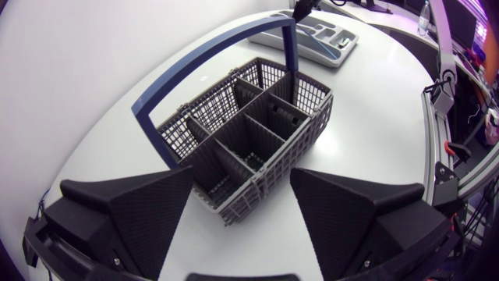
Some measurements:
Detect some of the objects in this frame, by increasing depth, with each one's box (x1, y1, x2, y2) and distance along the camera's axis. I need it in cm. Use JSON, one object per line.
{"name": "gray plastic cutlery basket", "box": [154, 56, 333, 225], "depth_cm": 25.6}
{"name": "gray cutlery tray", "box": [248, 11, 359, 68], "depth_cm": 51.6}

